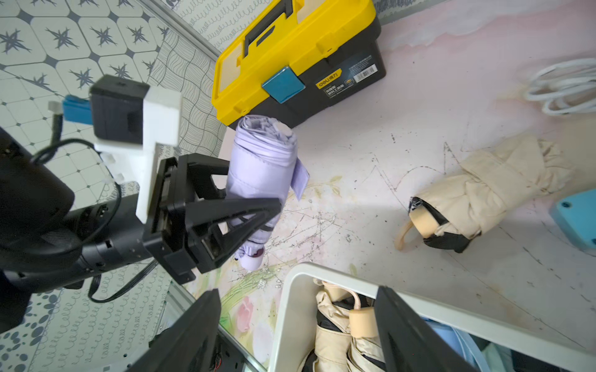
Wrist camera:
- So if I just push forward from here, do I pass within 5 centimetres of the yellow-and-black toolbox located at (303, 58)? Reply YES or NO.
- NO
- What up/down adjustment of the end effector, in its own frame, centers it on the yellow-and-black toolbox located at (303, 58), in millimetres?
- 105 millimetres up
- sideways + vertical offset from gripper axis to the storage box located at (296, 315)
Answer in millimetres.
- 1 millimetre right, then 168 millimetres down
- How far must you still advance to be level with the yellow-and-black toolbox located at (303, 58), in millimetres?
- 337 millimetres
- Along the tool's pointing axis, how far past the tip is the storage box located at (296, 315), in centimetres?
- 10 centimetres
